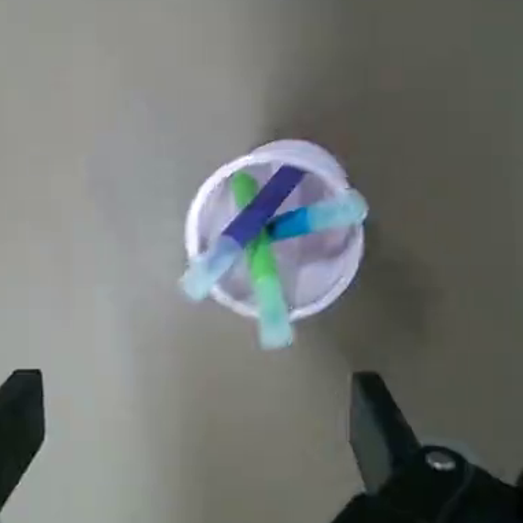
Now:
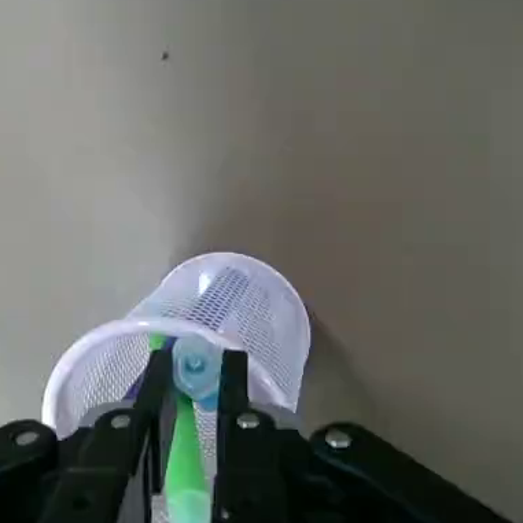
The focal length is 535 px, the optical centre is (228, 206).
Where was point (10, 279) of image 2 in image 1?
[116, 147]
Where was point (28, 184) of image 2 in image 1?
[144, 73]
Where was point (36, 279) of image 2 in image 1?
[138, 149]
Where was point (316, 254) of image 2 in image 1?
[360, 151]
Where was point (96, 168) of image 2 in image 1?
[202, 67]
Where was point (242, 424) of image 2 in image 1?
on the gripper
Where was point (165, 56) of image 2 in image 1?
out of view
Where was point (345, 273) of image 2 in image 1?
[379, 167]
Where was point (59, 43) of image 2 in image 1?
out of view
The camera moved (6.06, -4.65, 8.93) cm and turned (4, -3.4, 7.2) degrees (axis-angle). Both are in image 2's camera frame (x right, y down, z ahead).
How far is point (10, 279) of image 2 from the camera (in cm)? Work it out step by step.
Same point in image 1: (116, 147)
Lens distortion: small
Corrected for the turn = (116, 147) rotated by (-4, 3.4, -7.2) degrees = (145, 197)
Parallax in x = 145 - 10 = 135 px
Pixels from centre = 145 - 228 = -83 px
Depth = (focal length * move right - pixels from centre * move ahead) / parallax = (535 * 6.06 - (-83) * 8.93) / 135 = (3242.1 - (-741.19)) / 135 = 3983.29 / 135 = 29.5 cm
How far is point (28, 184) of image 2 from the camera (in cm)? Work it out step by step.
Same point in image 1: (144, 73)
Lens distortion: small
Corrected for the turn = (144, 73) rotated by (-4, 3.4, -7.2) degrees = (164, 122)
Parallax in x = 164 - 28 = 136 px
Pixels from centre = 164 - 228 = -64 px
Depth = (focal length * move right - pixels from centre * move ahead) / parallax = (535 * 6.06 - (-64) * 8.93) / 136 = (3242.1 - (-571.52)) / 136 = 3813.62 / 136 = 28.0 cm
